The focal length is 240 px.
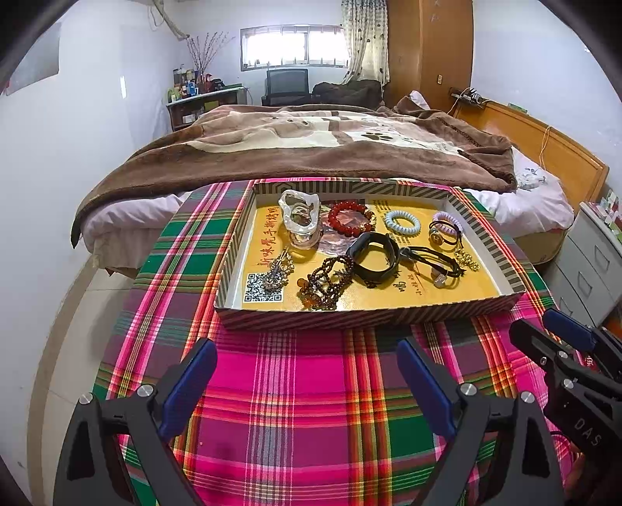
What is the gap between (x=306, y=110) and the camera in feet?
4.576

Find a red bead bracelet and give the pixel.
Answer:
(347, 218)

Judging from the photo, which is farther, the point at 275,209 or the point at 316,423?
the point at 275,209

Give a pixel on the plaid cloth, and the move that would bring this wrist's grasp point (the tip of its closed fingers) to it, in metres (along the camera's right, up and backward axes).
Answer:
(291, 409), offset (-0.012, -0.067, -0.027)

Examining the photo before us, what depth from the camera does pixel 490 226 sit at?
0.337 meters

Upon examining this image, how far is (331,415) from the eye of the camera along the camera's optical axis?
0.153 metres

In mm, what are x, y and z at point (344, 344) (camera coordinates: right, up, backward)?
(31, -62, -197)

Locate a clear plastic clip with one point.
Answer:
(299, 218)

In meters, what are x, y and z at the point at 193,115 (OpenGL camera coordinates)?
(-1.130, 1.543, -1.773)

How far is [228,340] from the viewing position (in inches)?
7.77

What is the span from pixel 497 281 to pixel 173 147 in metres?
0.829

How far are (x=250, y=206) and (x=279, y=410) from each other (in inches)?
10.10

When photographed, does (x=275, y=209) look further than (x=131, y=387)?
Yes

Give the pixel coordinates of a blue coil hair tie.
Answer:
(402, 223)

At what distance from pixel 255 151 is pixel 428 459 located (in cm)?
78.3

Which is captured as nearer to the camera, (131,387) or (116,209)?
(131,387)

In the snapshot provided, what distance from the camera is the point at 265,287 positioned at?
0.238 meters

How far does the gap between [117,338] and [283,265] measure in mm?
206

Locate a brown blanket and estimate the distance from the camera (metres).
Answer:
(303,148), 0.689 metres

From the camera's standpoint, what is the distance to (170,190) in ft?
1.536

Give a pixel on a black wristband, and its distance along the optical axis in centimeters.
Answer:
[374,261], 26.2 centimeters

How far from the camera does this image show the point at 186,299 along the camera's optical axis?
22.9 centimetres

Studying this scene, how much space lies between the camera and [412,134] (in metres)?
1.035
